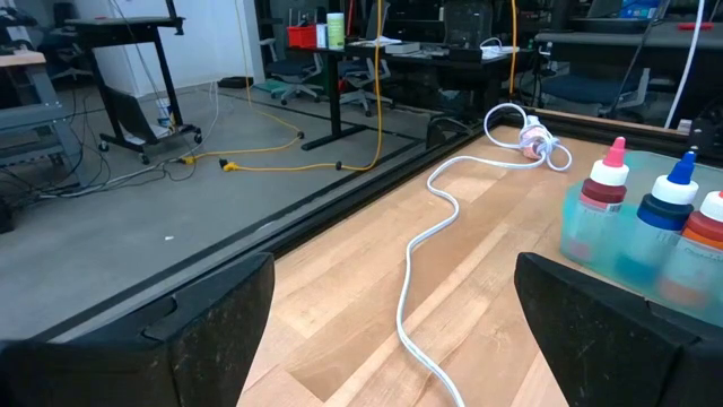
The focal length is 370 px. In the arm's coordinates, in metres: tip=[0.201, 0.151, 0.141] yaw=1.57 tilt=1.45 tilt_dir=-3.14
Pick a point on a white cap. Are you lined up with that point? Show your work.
White cap: pixel (676, 193)
Spot straight below the gripper: below the picture
Gap right in the picture ≈ 0.240 m
Gap up in the picture ≈ 0.177 m
Picture right, in the arm's axes = (cos(yaw), sin(yaw)) = (cos(1.57), sin(1.57)) = (0.001, 1.000)
Picture up, in the arm's axes = (-sin(yaw), cos(yaw)) = (-1.000, 0.001)
Move = gap right × picture right + gap up × picture up = 0.240 × (0.001, 1.000) + 0.177 × (-1.000, 0.001) = (-0.177, 0.240) m
New position = tip + move = (0.201, 0.151) + (-0.177, 0.240) = (0.024, 0.391) m
Distance to move = √((-0.177)² + 0.240²) = 0.298 m
Lined up (within 0.02 m)? 0.298 ≥ 0.02, so no
